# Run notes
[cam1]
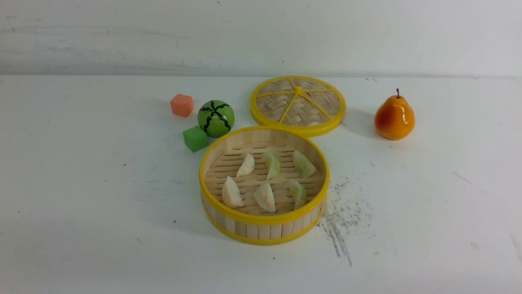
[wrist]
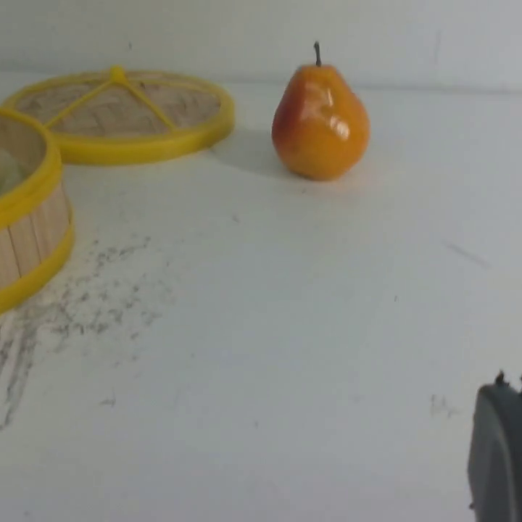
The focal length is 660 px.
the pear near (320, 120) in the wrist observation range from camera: 19.1 in
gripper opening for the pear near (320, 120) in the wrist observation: 2.8 in
